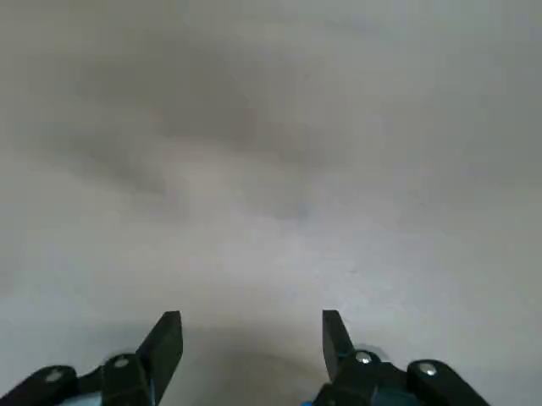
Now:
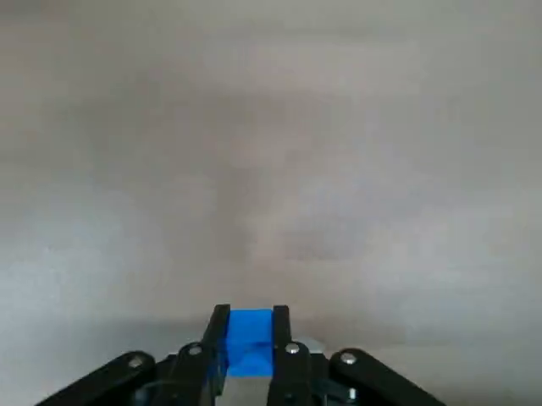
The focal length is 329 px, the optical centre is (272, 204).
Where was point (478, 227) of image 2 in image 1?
[470, 314]
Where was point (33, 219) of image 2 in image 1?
[95, 290]
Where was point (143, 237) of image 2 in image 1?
[190, 309]
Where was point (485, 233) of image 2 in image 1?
[475, 319]
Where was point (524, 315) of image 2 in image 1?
[503, 387]
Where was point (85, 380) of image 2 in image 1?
on the gripper
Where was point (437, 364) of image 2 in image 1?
out of view
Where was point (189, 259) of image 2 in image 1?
[228, 329]
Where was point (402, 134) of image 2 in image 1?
[415, 239]
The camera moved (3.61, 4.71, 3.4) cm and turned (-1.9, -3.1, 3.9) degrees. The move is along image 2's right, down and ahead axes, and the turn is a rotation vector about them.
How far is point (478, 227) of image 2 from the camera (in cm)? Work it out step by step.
In image 1: (470, 314)
Lens distortion: small
Corrected for the turn = (470, 314) rotated by (1.9, 3.1, -3.9) degrees = (500, 291)
Disparity in y = 291 - 227 = 64 px
Pixels from centre = 291 - 204 = 87 px
Depth = (focal length * move down - pixels from centre * move ahead) / disparity = (329 * 4.71 - 87 * 3.4) / 64 = (1549.59 - 295.8) / 64 = 1253.79 / 64 = 19.6 cm
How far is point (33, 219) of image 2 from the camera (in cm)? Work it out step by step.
In image 1: (95, 290)
Lens distortion: small
Corrected for the turn = (95, 290) rotated by (1.9, 3.1, -3.9) degrees = (124, 287)
Disparity in x = 124 - 33 = 91 px
Pixels from centre = 124 - 272 = -148 px
Depth = (focal length * move right - pixels from centre * move ahead) / disparity = (329 * 3.61 - (-148) * 3.4) / 91 = (1187.69 - (-503.2)) / 91 = 1690.89 / 91 = 18.6 cm
